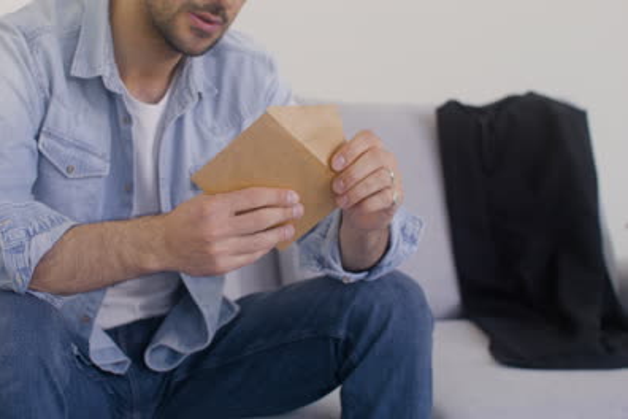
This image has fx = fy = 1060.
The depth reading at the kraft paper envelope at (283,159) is 1.15m.
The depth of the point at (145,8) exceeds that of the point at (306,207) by 0.19m.
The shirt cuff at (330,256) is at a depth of 1.31m.
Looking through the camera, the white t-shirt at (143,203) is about 1.38m away.
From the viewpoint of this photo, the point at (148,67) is 1.43m away.
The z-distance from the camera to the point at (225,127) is 1.46m.
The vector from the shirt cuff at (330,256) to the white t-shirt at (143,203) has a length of 0.26m.
